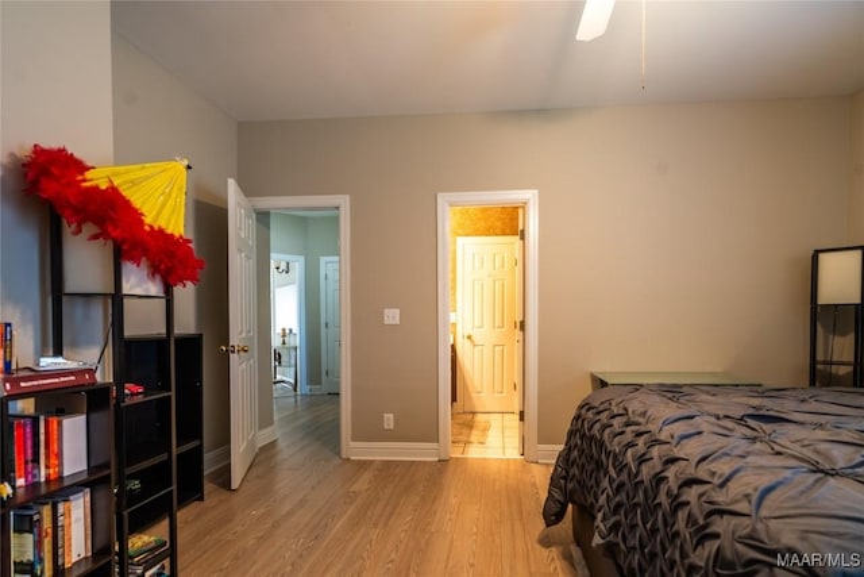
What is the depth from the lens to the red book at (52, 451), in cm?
135.3
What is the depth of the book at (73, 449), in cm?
140.2
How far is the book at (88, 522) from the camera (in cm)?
143.5
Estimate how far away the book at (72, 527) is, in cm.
139.8
